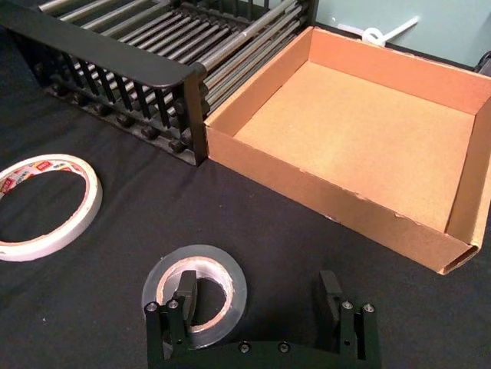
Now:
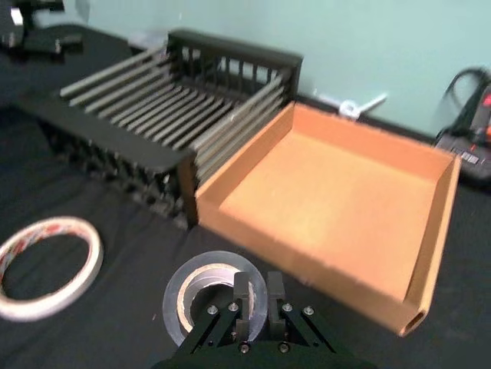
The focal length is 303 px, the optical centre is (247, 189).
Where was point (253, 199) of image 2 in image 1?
[269, 133]
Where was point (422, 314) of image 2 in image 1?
[475, 248]
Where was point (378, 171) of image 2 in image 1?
[408, 103]
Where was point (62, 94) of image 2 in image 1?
[42, 7]
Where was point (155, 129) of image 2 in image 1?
hidden
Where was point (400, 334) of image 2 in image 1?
[441, 271]
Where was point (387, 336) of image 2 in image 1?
[426, 276]
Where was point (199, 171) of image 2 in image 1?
[208, 98]
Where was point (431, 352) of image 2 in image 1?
[476, 292]
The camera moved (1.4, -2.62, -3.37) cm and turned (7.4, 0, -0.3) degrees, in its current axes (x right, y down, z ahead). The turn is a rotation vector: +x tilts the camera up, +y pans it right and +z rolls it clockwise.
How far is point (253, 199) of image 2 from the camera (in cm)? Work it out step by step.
In image 1: (269, 133)
Lens distortion: small
Corrected for the turn = (269, 133) rotated by (-7.4, 0, 0.3) degrees = (269, 173)
Parallax in y = 173 - 199 = -26 px
Pixels from centre = 173 - 189 = -16 px
Depth = (focal length × move down - pixels from centre × move ahead) / parallax = (303 × (-2.62) - (-16) × (-3.37)) / (-26) = (-793.86 - 53.92) / (-26) = -847.78 / (-26) = 32.6 cm
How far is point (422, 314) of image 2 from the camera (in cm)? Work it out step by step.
In image 1: (475, 248)
Lens distortion: small
Corrected for the turn = (475, 248) rotated by (-7.4, 0, 0.3) degrees = (483, 291)
Parallax in x = 483 - 422 = 61 px
Pixels from centre = 483 - 247 = 236 px
Depth = (focal length × move right - pixels from centre × move ahead) / parallax = (303 × 1.4 - 236 × (-3.37)) / 61 = (424.2 - (-795.32)) / 61 = 1219.52 / 61 = 20.0 cm
